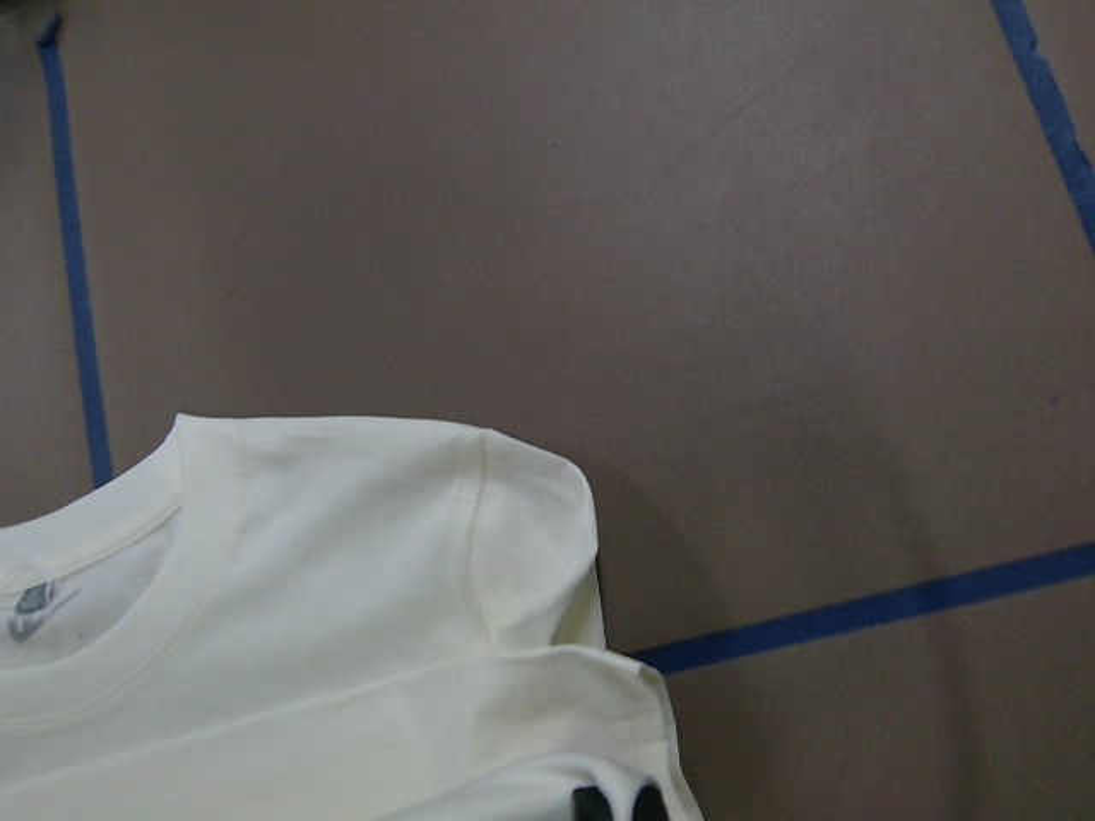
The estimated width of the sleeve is 4.8 cm.
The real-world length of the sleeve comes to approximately 7.3 cm.
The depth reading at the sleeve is 29.3 cm.
